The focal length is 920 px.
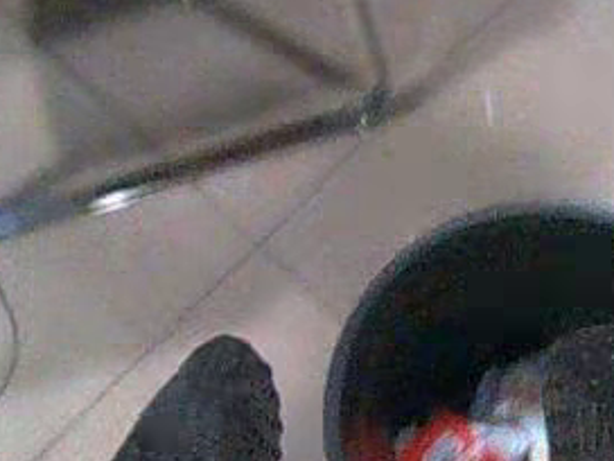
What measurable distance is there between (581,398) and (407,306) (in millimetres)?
458

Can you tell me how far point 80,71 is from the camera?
0.93m

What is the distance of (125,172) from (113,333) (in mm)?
157

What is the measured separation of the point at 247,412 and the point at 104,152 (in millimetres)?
830

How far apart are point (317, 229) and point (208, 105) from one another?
171 millimetres

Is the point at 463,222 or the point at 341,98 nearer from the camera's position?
the point at 463,222

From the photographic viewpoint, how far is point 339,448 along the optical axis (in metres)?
0.48

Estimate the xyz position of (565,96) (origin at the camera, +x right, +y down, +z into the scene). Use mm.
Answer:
(227, -117, 818)

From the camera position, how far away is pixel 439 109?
836mm

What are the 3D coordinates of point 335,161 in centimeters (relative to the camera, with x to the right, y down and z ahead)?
(2.6, -6.0, 83.8)

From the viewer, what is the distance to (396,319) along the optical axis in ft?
1.79

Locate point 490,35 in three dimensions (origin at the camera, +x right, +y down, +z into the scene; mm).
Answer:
(168, -177, 856)

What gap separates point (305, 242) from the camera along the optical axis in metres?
0.81

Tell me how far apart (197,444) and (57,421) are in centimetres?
76.0

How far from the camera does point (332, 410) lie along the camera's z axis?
0.48m

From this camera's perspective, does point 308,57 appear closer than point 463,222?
No

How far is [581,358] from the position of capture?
0.298ft

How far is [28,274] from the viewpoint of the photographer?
856 millimetres

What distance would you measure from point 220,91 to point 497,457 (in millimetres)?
456

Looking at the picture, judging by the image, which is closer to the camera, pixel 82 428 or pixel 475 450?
pixel 475 450

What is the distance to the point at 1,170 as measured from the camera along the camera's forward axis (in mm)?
908
